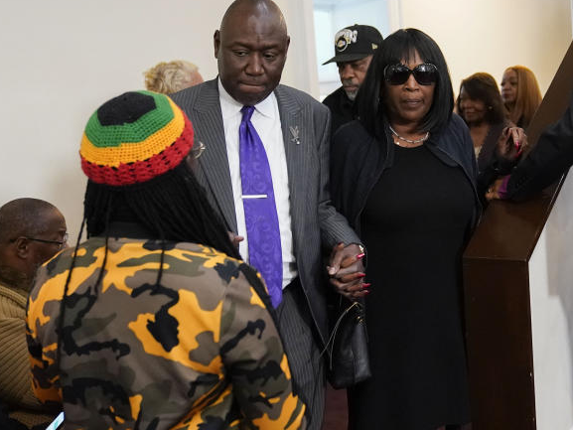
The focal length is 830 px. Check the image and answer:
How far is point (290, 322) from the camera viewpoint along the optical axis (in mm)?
2218

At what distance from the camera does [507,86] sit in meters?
5.28

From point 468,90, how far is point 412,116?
2.17 metres

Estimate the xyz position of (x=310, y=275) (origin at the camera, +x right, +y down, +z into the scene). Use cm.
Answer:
(6, 16, 223)

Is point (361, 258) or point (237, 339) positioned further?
point (361, 258)

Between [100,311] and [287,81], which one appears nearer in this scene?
[100,311]

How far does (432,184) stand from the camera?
2.46 m

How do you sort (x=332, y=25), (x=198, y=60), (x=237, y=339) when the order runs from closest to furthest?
(x=237, y=339) < (x=198, y=60) < (x=332, y=25)

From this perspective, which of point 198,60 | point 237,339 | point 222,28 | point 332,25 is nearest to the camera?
point 237,339

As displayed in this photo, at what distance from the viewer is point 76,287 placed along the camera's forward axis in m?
1.42

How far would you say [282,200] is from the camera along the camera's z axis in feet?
7.33

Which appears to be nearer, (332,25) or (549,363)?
(549,363)

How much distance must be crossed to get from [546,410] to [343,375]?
2.36ft

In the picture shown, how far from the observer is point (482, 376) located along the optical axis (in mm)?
2446

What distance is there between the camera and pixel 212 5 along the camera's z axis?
15.9 ft

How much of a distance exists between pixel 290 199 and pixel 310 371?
1.55 feet

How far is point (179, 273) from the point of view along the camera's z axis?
1.37 metres

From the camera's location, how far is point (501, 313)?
7.83 ft

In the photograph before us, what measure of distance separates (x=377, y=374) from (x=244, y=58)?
3.29ft

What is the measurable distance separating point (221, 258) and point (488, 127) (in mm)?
3371

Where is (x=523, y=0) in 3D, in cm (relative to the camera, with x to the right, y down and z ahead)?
(258, -233, 902)

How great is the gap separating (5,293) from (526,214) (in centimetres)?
171

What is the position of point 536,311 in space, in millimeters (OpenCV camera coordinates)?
(763, 294, 2515)
